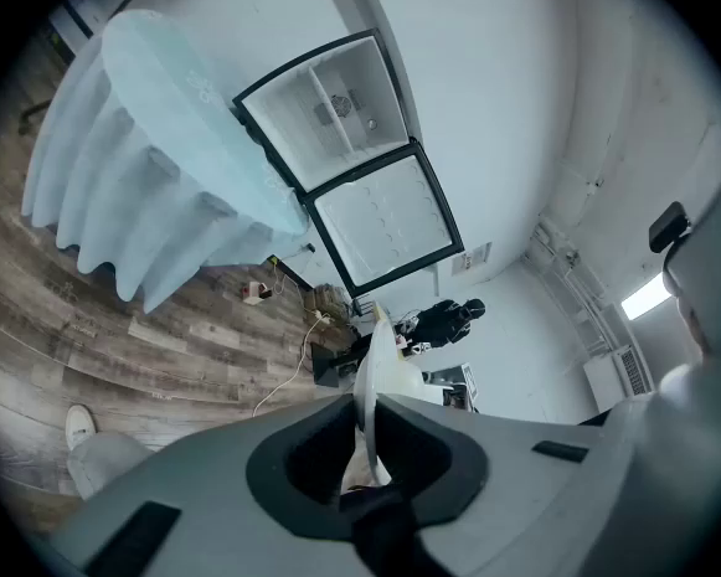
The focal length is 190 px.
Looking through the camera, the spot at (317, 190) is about 59.5 centimetres away.
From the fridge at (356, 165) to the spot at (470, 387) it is 69.1 centimetres.
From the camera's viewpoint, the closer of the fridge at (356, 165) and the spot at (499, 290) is the fridge at (356, 165).
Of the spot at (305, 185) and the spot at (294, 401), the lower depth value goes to the spot at (305, 185).
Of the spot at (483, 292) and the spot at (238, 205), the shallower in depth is the spot at (238, 205).
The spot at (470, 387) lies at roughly 24.0 centimetres from the camera.
